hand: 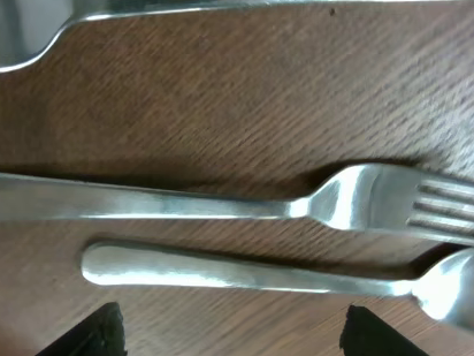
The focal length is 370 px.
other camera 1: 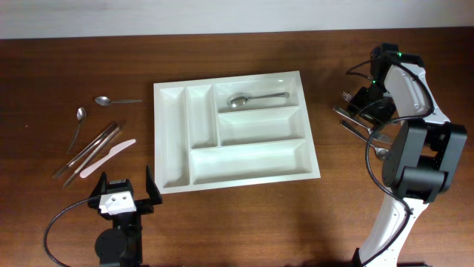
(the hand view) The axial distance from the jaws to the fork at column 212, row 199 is 4.2 centimeters.
